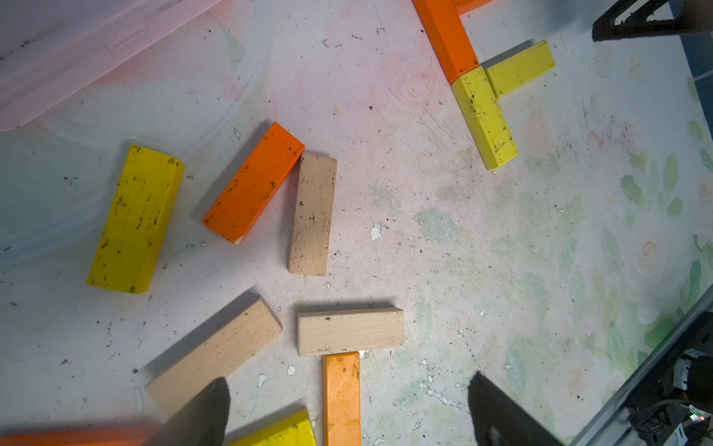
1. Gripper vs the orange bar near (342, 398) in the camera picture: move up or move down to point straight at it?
Down.
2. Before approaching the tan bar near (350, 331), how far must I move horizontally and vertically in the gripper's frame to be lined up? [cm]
Right 0.1 cm / down 6.5 cm.
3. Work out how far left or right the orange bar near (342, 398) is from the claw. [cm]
Left 0.5 cm.
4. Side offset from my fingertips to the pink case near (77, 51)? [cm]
Left 16.1 cm.
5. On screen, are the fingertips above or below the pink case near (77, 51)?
Below.
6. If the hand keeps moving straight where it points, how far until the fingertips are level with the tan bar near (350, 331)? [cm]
8.6 cm.
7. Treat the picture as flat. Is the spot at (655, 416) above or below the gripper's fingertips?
Below.
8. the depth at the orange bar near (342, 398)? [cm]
20.0 cm.
